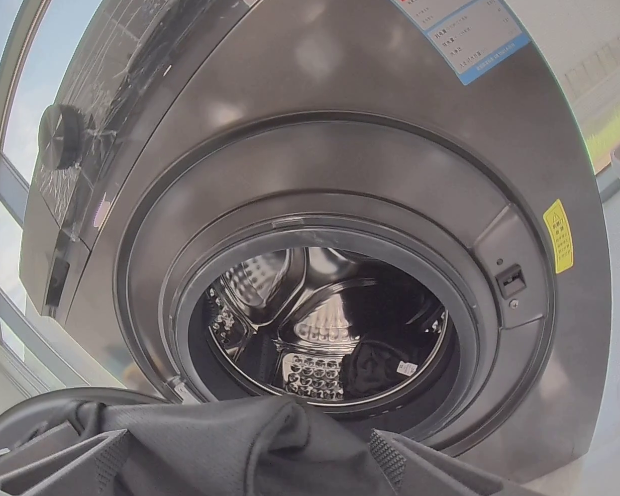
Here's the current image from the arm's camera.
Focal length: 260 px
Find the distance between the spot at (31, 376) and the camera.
1581 millimetres
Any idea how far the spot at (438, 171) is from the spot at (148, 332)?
313 millimetres
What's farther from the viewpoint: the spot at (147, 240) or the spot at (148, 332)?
The spot at (148, 332)
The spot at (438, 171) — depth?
164 millimetres
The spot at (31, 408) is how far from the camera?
153 millimetres
